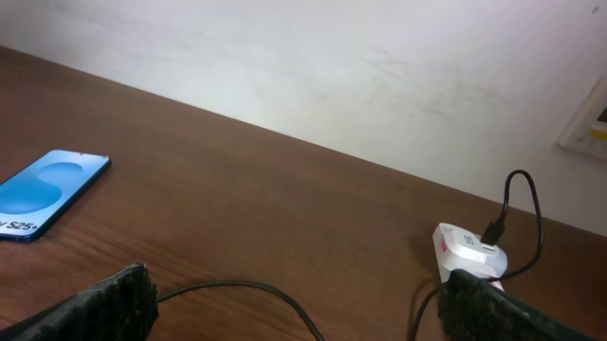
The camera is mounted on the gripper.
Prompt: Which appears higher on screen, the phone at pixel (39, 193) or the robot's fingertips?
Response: In the photo, the phone at pixel (39, 193) appears higher than the robot's fingertips.

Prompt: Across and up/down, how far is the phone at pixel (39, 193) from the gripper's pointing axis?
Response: It's 28.1 cm left and 8.8 cm down.

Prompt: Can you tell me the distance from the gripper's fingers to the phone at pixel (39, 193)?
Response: 36.3 cm from the fingertips.

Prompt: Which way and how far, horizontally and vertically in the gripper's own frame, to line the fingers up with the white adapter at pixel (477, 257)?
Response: Move 19.2 cm right and 15.5 cm down.

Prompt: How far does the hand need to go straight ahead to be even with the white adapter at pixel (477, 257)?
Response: Close to 19.3 cm.

